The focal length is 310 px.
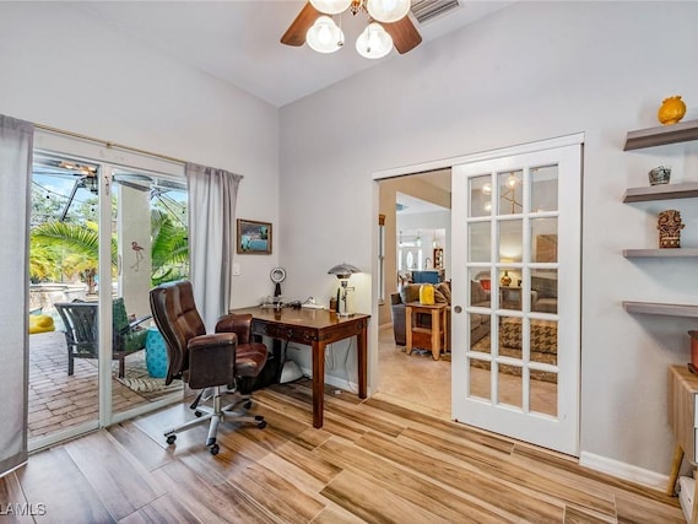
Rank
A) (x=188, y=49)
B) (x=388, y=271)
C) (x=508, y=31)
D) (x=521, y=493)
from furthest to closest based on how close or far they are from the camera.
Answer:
(x=388, y=271), (x=188, y=49), (x=508, y=31), (x=521, y=493)

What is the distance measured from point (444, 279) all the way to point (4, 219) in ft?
26.8

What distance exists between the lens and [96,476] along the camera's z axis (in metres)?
1.92

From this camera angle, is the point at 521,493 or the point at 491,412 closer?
the point at 521,493

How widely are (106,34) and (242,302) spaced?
2519 millimetres

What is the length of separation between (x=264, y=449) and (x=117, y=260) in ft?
6.30

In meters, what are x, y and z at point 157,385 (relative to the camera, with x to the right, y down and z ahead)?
(-1.75, 1.14, 2.90)

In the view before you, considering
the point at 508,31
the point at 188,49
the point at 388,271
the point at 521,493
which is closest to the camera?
the point at 521,493

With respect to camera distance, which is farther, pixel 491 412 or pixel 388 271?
pixel 388 271

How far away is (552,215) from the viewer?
2.11 metres

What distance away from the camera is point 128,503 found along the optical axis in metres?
1.71

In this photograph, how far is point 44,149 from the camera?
2.17 meters

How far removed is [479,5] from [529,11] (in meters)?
0.35

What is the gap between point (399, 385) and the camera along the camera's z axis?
3280mm

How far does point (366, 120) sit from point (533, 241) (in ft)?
6.14

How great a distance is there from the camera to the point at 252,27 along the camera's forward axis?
2514 millimetres

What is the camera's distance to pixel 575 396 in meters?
2.04

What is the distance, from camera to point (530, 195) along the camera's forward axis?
7.23 feet

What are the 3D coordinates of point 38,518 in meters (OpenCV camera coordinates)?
(-1.58, 1.31, 1.62)

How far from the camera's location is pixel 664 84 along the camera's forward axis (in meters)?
1.77

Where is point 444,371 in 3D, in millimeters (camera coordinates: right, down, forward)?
(1144, 1303, 3720)

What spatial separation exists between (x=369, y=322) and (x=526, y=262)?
1.47m

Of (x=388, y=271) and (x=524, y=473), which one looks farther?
(x=388, y=271)
